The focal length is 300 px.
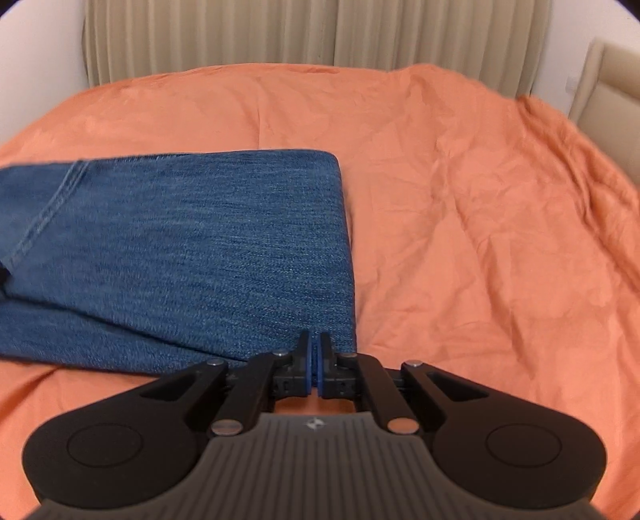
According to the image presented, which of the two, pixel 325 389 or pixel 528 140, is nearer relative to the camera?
pixel 325 389

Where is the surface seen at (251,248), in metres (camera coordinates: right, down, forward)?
(-0.045, -0.014, 0.186)

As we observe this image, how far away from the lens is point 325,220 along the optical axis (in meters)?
0.207

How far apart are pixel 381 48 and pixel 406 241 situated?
1.322 meters

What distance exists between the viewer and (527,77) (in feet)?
3.446

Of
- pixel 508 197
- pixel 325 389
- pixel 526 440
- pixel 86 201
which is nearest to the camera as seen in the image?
pixel 526 440

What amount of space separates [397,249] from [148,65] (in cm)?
156.5

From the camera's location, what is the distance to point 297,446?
5.2 centimetres

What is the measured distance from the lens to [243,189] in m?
0.227

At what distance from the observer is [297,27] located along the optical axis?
0.988m

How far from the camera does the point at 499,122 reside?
42.7 cm

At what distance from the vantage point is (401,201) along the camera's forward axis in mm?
248

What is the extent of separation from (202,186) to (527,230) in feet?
0.964

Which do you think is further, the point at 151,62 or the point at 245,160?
the point at 151,62

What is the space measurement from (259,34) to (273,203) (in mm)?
1293

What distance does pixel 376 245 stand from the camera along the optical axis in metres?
0.210

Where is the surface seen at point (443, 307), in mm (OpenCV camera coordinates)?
(78, 23, 178)

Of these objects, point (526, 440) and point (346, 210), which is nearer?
point (526, 440)

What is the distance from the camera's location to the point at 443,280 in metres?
0.192

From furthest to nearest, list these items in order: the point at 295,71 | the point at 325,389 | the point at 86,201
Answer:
the point at 295,71 > the point at 86,201 > the point at 325,389

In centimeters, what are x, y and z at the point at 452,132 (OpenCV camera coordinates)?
(19.5, -20.5, 38.0)

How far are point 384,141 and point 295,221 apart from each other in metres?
0.200

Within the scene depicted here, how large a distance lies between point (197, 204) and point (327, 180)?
0.106 meters
